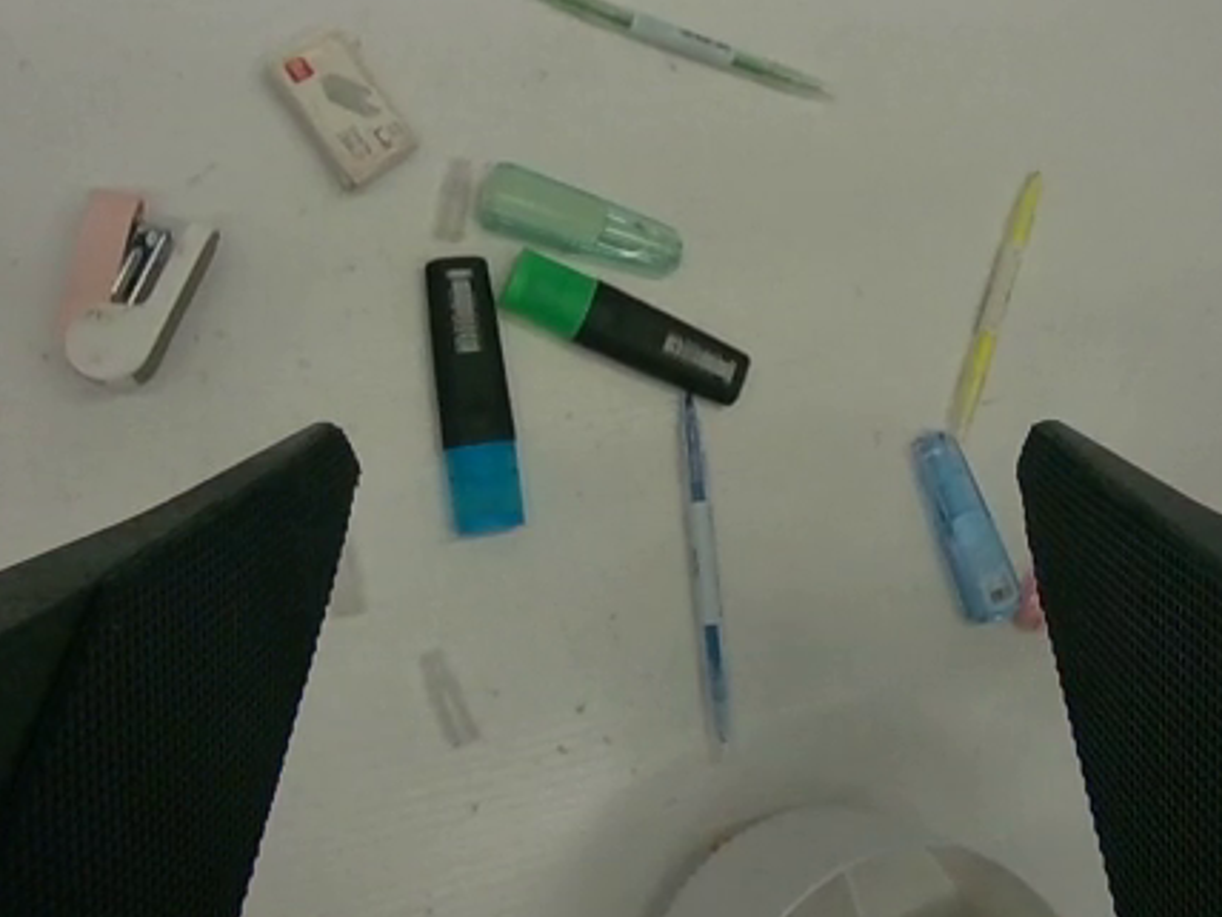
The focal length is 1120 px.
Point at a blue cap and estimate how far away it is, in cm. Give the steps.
Pixel: (483, 472)
Edge pixels: (479, 443), (490, 531)
Size in the image = √((490 - 479)² + (531 - 443)²) = 89 px
Real size ≈ 3.3 cm
Depth = focal length × real size / size in the image = 1120 × 3.3 / 89 = 41.5 cm
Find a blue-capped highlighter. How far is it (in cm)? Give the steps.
Pixel: (966, 535)
Edge pixels: (929, 431), (1000, 621)
Size in the image = √((1000 - 929)² + (621 - 431)²) = 203 px
Real size ≈ 8.8 cm
Depth = focal length × real size / size in the image = 1120 × 8.8 / 203 = 48.6 cm
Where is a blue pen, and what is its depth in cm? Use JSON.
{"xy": [700, 524], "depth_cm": 45.2}
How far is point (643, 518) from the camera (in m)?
0.448
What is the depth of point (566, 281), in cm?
43.9
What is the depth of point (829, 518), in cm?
47.9
